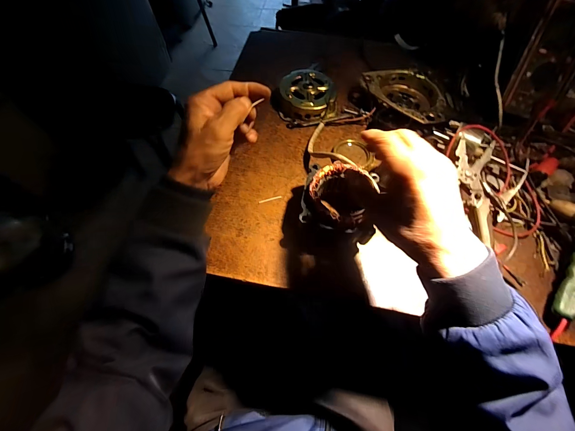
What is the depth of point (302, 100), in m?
0.49
